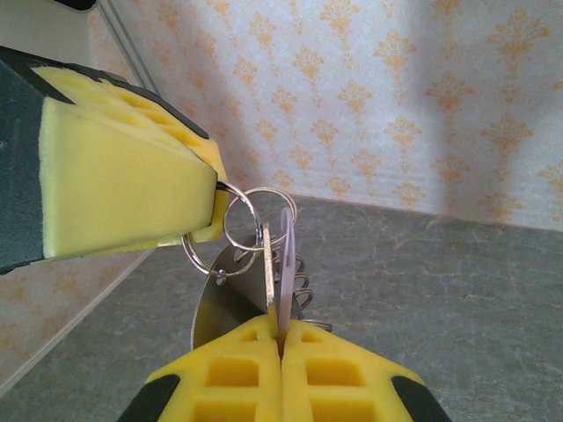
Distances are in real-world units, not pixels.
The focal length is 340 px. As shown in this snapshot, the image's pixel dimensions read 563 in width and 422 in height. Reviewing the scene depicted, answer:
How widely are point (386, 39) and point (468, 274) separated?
352mm

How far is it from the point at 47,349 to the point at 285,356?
2.485 feet

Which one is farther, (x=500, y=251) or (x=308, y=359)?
(x=500, y=251)

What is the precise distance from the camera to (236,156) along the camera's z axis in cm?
82.4

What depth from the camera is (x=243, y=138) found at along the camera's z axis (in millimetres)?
767

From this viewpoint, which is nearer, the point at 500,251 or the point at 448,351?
the point at 448,351

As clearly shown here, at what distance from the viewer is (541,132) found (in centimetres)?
43.9

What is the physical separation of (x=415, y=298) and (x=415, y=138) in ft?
0.804

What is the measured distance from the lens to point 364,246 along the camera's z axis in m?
0.594

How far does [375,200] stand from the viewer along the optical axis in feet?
2.192

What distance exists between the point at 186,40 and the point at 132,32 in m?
0.153

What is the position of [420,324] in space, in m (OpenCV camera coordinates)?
(0.180, 0.155, 0.454)

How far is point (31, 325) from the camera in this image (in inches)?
27.31

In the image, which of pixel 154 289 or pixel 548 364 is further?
pixel 154 289

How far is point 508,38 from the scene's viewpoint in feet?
1.299

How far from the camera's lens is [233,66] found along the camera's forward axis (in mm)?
648

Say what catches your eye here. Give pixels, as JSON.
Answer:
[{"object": "key", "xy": [287, 251]}, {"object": "small wire ring", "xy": [207, 236]}]

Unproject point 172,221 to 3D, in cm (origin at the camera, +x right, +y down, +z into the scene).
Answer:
(-2.7, 0.3, 8.2)
